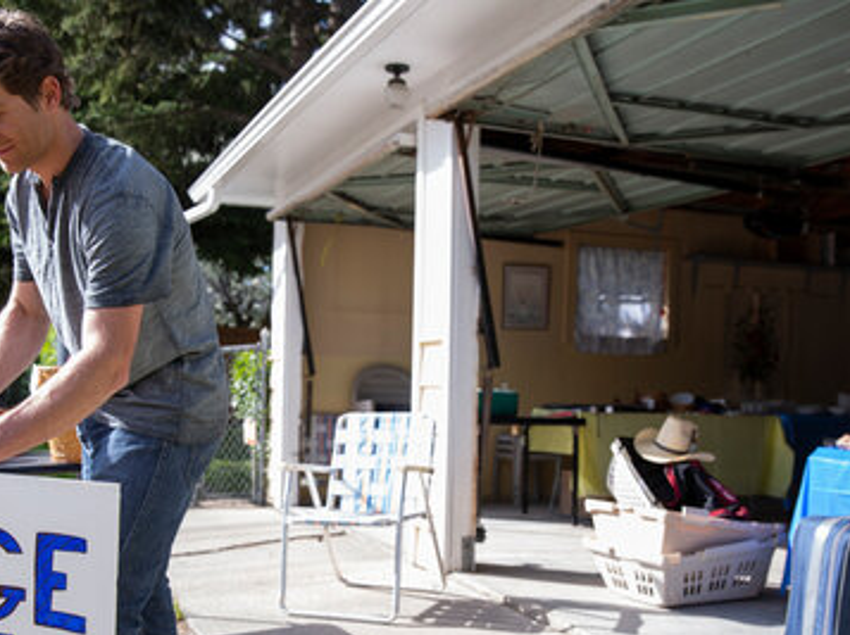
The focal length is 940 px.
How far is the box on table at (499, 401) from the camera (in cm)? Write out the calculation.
Endpoints: (478, 401), (518, 401)
Actual span: about 37.4 cm
Span in the image = 518 - 478 = 40 px
Distance = focal length * actual span / span in the image = 940 * 37.4 / 40 = 878.9 cm
